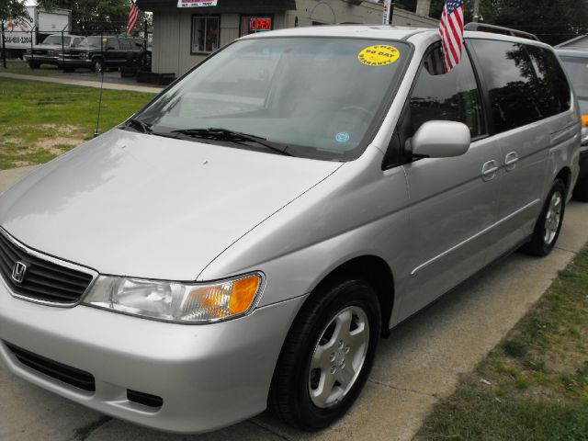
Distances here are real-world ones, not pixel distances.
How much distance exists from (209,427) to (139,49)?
3095 centimetres

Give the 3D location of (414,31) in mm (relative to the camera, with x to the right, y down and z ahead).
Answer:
(692, -1082, 3523)

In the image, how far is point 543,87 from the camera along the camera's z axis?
16.0 ft

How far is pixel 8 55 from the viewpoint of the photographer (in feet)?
120

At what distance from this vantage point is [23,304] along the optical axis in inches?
93.8

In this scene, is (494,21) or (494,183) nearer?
(494,183)

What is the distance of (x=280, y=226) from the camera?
7.82ft

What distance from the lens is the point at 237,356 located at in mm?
2193

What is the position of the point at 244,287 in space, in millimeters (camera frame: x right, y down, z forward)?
(-179, 243, 2242)

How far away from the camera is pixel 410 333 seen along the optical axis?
3818 millimetres

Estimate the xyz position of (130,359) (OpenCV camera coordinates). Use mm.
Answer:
(-567, 482, 2127)

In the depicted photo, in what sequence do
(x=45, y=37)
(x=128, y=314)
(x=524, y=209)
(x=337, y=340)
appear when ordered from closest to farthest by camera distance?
(x=128, y=314)
(x=337, y=340)
(x=524, y=209)
(x=45, y=37)

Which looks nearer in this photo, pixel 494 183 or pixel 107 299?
pixel 107 299

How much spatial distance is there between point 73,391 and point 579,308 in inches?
137

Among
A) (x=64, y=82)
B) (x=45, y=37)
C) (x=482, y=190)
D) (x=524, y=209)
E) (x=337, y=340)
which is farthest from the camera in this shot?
(x=45, y=37)

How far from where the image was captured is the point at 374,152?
2.85m

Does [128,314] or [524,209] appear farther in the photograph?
[524,209]

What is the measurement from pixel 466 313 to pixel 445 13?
1.95 metres

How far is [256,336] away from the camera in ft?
7.34

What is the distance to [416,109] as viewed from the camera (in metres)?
3.18

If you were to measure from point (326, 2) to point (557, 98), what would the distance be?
18.1m

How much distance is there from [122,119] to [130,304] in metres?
10.2

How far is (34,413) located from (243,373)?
1.18m
